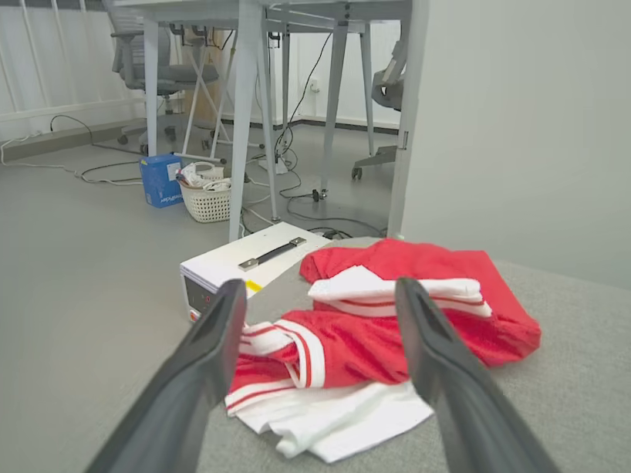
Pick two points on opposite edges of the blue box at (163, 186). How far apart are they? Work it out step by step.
True size ≈ 21.1 cm
Edges: (159, 155), (166, 206)
Size in the image = sqrt((166 - 159)^2 + (206 - 155)^2) = 51 px
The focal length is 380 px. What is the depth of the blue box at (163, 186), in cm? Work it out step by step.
Depth = focal length * true size / size in the image = 380 * 21.1 / 51 = 157.2 cm
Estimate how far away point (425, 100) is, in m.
0.656
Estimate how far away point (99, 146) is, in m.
2.645
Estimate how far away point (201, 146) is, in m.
2.461
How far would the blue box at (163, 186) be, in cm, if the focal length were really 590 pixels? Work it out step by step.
Depth = focal length * true size / size in the image = 590 * 21.1 / 51 = 244.1 cm
